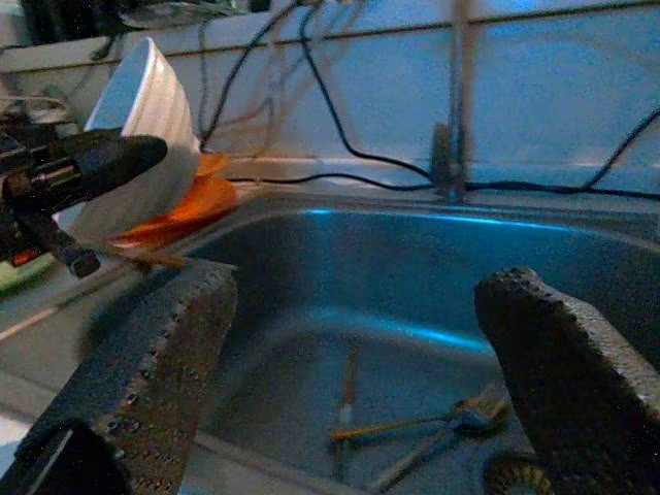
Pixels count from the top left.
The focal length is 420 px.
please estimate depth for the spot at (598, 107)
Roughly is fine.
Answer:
The distance between the lens and the spot at (598, 107) is 0.45 m.
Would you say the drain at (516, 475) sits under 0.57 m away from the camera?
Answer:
yes
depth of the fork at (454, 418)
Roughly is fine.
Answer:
The z-distance from the camera to the fork at (454, 418) is 0.42 m.
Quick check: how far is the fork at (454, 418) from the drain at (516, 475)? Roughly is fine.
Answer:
As the crow flies, the fork at (454, 418) to the drain at (516, 475) is 0.07 m.
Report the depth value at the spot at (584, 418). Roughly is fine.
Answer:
The distance between the lens and the spot at (584, 418) is 0.07 m.
